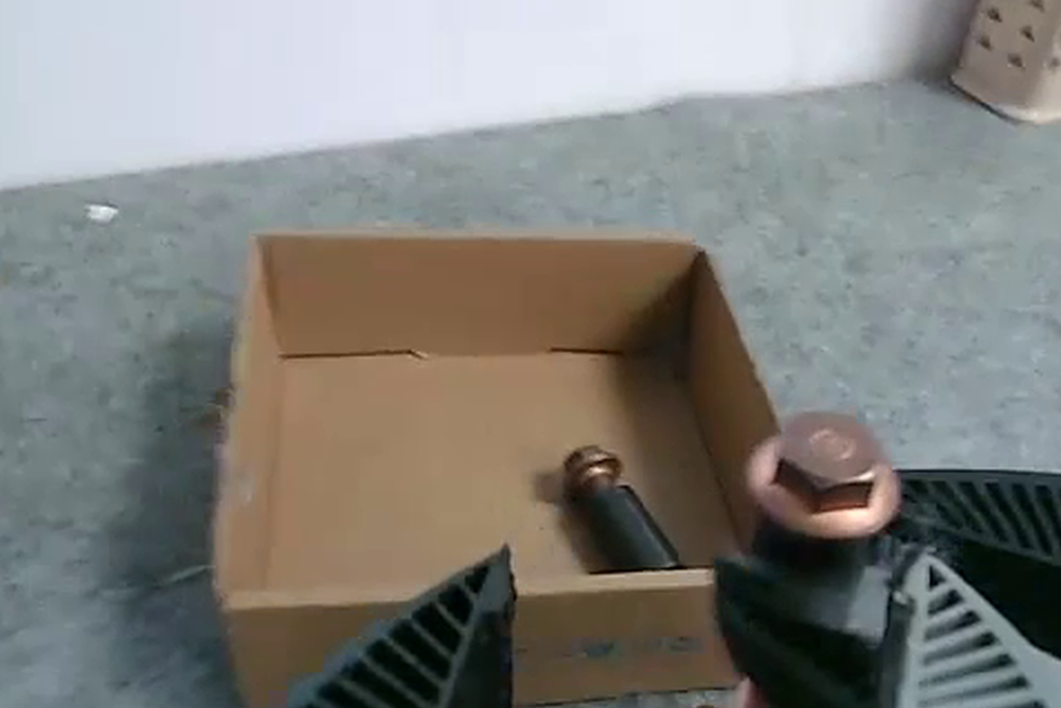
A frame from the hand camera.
Prompt: Is the breadth of the copper bolt at (x=821, y=479) smaller than 30 millimetres?
Response: Yes.

Prompt: Could you estimate how far the copper bolt at (x=821, y=479) is from the camera in mm?
Response: 134 millimetres.

